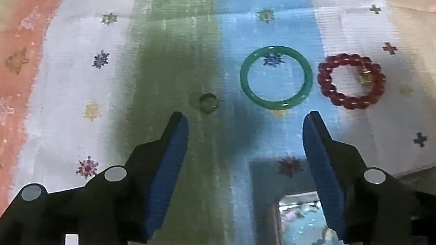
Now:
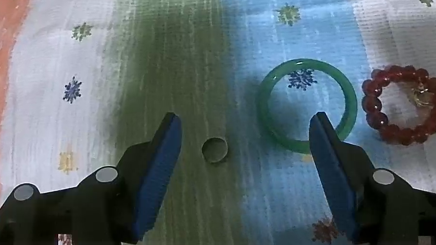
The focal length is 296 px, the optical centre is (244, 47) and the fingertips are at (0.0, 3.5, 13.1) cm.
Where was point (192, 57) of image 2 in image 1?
[193, 42]
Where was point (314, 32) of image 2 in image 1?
[284, 28]
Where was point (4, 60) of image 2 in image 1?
[37, 37]
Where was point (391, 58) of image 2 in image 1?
[342, 49]
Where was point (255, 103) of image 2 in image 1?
[238, 74]
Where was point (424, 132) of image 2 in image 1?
[366, 101]
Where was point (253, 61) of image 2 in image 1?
[238, 46]
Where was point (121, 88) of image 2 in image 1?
[139, 59]
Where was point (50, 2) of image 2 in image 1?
out of view
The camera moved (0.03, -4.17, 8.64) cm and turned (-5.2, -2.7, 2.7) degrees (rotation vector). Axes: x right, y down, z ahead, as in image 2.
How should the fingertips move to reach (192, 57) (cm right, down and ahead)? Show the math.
Match in image 1: (193, 42)
Lens distortion: small
With the camera's turn undone = (193, 42) rotated by (5.2, 2.7, -2.7) degrees = (206, 17)
Disparity in y = 17 - 57 = -40 px
Pixels from centre = 17 - 47 = -30 px
Depth = (focal length * move down - pixels from centre * move ahead) / disparity = (296 * (-4.17) - (-30) * 8.64) / (-40) = (-1234.32 - (-259.2)) / (-40) = -975.12 / (-40) = 24.4 cm
Right of the camera = (x - centre x) * depth / focal length = (192 - 244) * 24.4 / 296 = -4.3 cm
Down from the camera = (y - centre y) * depth / focal length = (57 - 47) * 24.4 / 296 = 0.8 cm
Offset = (right, down, depth) - fingertips = (-4.3, 0.8, 24.4) - (0.0, 3.5, 13.1) = (-4.3, -2.7, 11.3) cm
Between the fingers? no
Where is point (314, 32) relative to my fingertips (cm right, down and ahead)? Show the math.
Match in image 1: (284, 28)
Lens distortion: small
With the camera's turn undone = (284, 28) rotated by (5.2, 2.7, -2.7) degrees = (297, -2)
Disparity in y = -2 - 32 = -34 px
Pixels from centre = -2 - 47 = -49 px
Depth = (focal length * move down - pixels from centre * move ahead) / disparity = (296 * (-4.17) - (-49) * 8.64) / (-34) = (-1234.32 - (-423.36)) / (-34) = -810.96 / (-34) = 23.9 cm
Right of the camera = (x - centre x) * depth / focal length = (314 - 244) * 23.9 / 296 = 5.7 cm
Down from the camera = (y - centre y) * depth / focal length = (32 - 47) * 23.9 / 296 = -1.2 cm
Offset = (right, down, depth) - fingertips = (5.7, -1.2, 23.9) - (0.0, 3.5, 13.1) = (5.7, -4.7, 10.8) cm
Between the fingers? no
